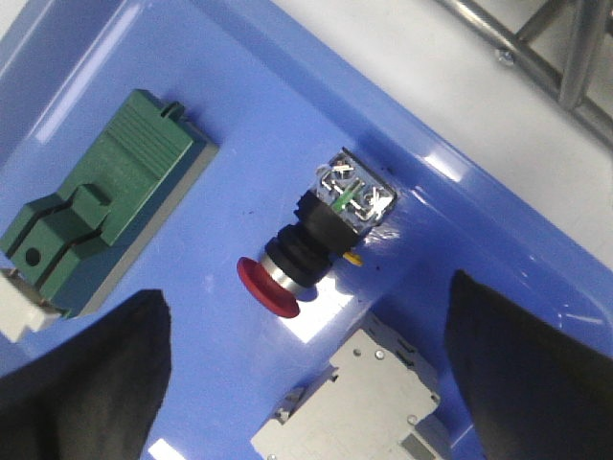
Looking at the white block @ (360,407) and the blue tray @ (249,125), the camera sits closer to the white block.
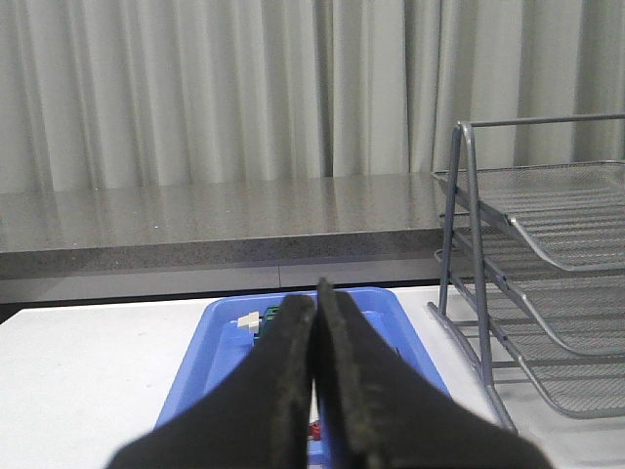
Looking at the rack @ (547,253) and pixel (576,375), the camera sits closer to the rack @ (547,253).
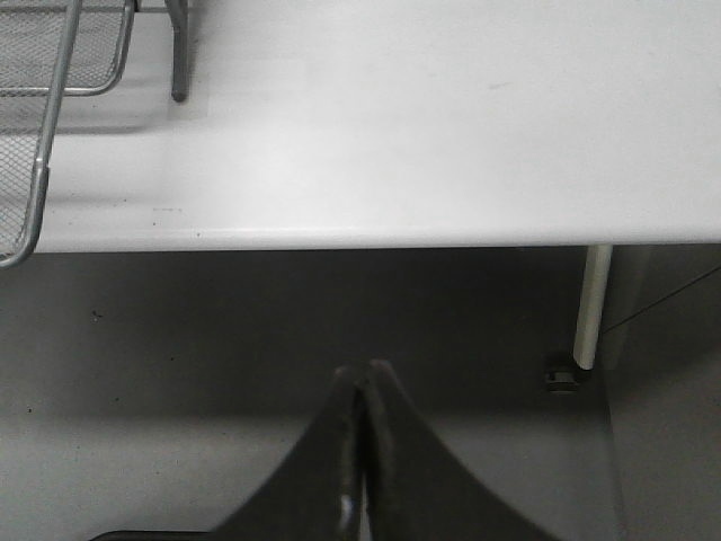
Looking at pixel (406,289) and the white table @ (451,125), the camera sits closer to the white table @ (451,125).
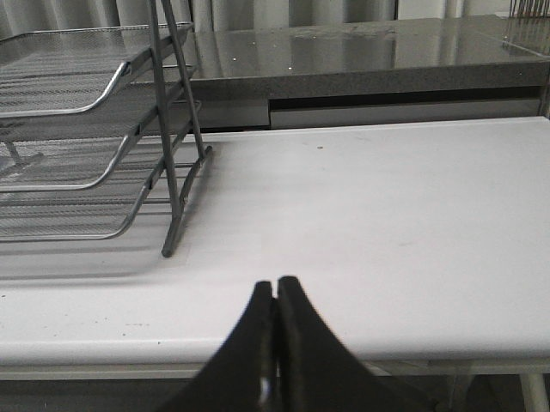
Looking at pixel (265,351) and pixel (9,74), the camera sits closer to pixel (265,351).
